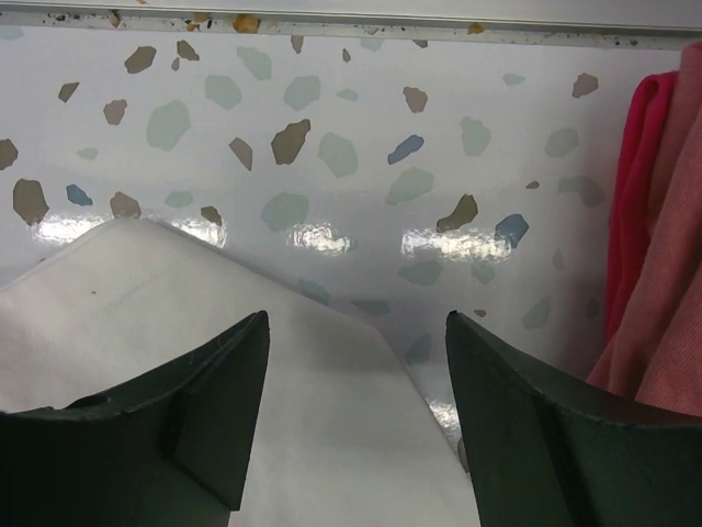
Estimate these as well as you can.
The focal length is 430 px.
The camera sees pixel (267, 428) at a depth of 184 mm.
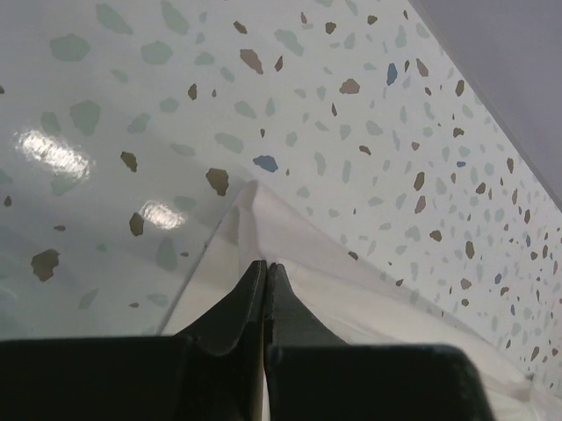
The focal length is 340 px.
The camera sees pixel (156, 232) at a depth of 210 mm.
